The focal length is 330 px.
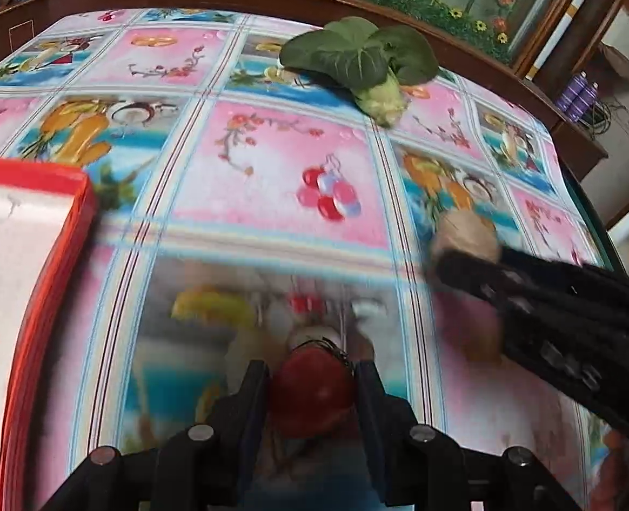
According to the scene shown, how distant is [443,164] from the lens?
0.881ft

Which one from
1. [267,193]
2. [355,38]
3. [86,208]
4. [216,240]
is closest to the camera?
[86,208]

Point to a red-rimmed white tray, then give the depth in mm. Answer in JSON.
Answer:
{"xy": [45, 247], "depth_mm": 124}

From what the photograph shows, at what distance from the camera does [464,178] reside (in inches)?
10.54

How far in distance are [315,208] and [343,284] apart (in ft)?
0.165

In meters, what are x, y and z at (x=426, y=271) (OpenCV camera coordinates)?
(0.065, 0.009, 0.185)

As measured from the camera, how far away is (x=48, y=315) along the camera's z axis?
93mm

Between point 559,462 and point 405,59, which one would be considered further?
point 405,59

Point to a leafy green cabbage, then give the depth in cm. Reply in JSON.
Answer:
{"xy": [363, 58], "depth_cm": 24.2}

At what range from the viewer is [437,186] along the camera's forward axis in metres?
0.243

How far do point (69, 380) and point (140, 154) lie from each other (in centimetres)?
13.7

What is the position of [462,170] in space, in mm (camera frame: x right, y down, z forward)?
(133, -79, 274)

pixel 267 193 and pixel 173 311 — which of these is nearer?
pixel 173 311

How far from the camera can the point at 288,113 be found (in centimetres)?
24.2

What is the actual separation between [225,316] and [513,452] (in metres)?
0.119

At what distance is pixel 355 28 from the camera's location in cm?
25.3

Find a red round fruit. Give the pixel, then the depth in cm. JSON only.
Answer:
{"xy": [309, 393], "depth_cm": 10.1}

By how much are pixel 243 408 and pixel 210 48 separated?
1.102 feet

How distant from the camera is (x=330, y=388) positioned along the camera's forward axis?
10.2cm

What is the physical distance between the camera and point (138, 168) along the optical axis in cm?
17.2
